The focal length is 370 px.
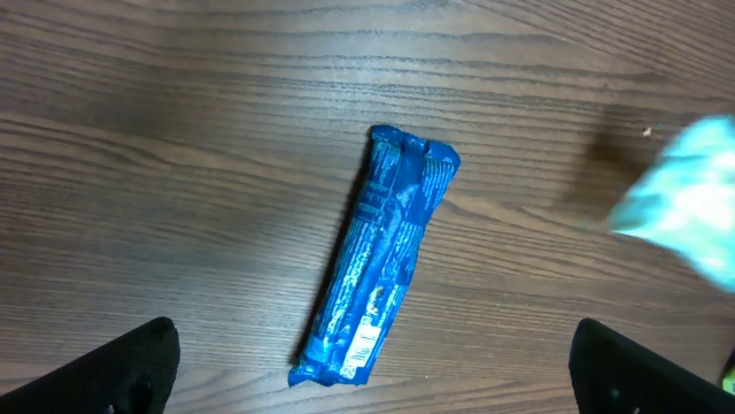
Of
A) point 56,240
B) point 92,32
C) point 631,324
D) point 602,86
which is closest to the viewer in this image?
point 92,32

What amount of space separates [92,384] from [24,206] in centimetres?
21.1

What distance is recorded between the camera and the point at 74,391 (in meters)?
0.064

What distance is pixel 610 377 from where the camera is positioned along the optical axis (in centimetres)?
7.5

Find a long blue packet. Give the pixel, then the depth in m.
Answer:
(379, 270), 0.247 m

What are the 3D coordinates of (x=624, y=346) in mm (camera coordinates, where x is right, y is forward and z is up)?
(52, 76, -28)

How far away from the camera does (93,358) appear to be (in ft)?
0.233

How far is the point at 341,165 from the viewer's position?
248 mm

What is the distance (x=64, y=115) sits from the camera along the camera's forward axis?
20.5 cm

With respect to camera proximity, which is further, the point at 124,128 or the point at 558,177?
the point at 558,177

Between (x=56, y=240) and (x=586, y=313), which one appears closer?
(x=56, y=240)

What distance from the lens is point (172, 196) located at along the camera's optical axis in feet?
0.756

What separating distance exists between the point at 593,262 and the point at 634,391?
0.294 meters

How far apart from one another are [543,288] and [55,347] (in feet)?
1.198

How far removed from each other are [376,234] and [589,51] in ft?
0.658

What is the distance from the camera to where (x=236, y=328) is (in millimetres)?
267

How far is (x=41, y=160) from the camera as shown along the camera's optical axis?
20.9cm

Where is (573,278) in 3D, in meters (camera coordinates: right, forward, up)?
(0.178, 0.324, -0.062)
